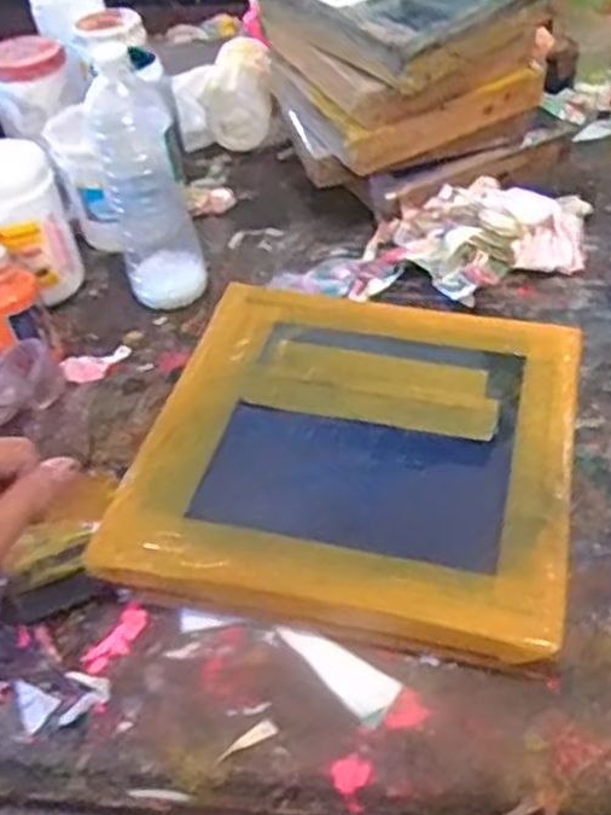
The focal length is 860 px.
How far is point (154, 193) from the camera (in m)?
0.821
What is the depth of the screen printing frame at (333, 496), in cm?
70.0
